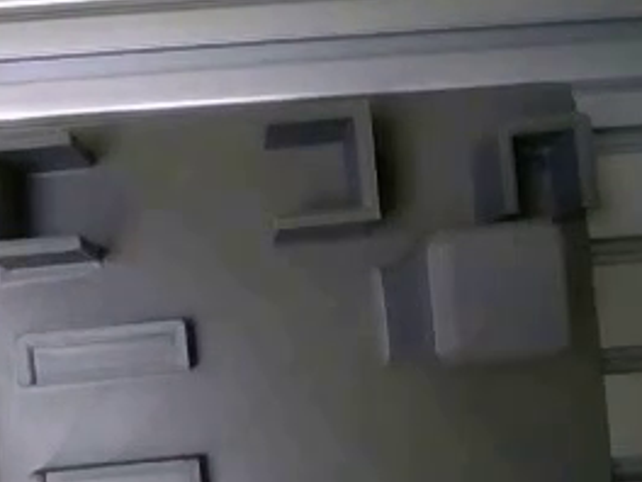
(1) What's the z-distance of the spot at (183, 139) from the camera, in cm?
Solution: 33.9 cm
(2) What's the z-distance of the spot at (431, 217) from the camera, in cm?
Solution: 34.2 cm
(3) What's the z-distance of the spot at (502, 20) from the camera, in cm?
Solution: 35.7 cm
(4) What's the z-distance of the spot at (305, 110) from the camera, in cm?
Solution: 30.7 cm
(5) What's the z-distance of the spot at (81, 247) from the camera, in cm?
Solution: 29.9 cm
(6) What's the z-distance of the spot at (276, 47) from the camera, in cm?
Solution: 35.1 cm
